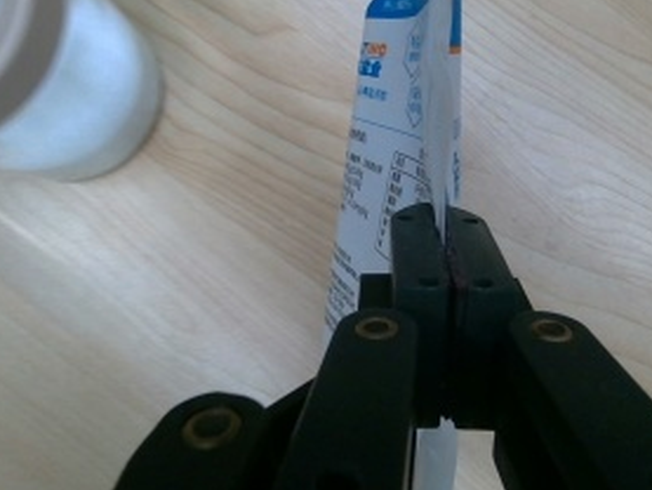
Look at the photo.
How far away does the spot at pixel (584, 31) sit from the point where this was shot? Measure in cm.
22.1
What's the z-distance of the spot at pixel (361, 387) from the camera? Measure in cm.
6.2
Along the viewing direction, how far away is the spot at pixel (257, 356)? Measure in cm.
23.0
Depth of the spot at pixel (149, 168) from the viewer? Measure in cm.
23.4
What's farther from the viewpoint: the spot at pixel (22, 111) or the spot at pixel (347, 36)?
spot at pixel (347, 36)
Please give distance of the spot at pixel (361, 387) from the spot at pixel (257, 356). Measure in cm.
17.4
